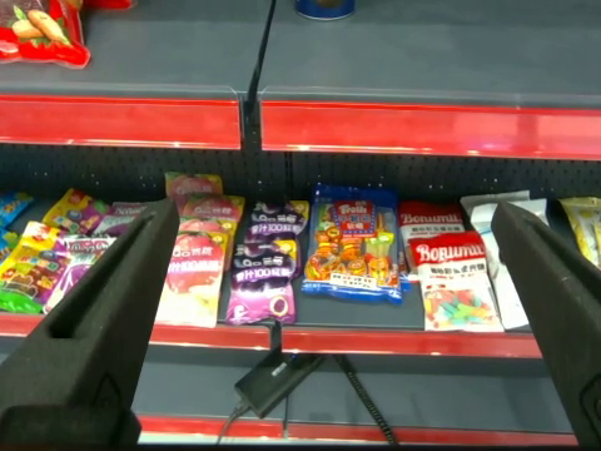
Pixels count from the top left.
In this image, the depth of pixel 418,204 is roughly 80 cm.
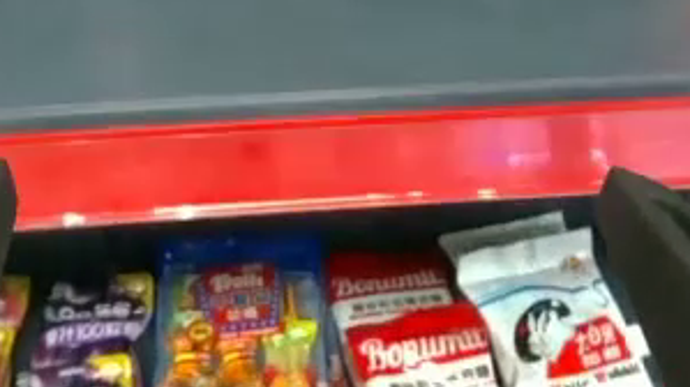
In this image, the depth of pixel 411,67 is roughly 34 cm.
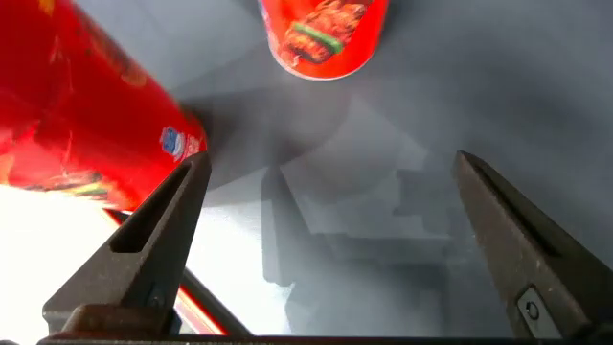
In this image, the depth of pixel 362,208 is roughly 16 cm.
